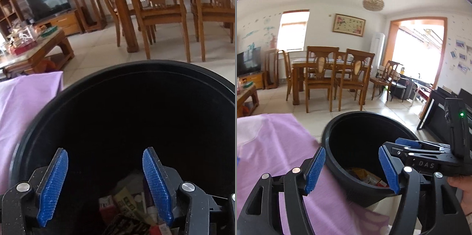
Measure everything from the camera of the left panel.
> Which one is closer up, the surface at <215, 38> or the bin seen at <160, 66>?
That would be the bin seen at <160, 66>.
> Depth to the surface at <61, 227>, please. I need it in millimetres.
Its depth is about 191 mm.
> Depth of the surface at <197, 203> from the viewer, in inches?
About 2.6 in.
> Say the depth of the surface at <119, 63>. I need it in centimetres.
Roughly 183.6 cm.
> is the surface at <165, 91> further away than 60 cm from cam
no
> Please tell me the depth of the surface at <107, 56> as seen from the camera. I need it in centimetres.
I'd say 203.7 cm.
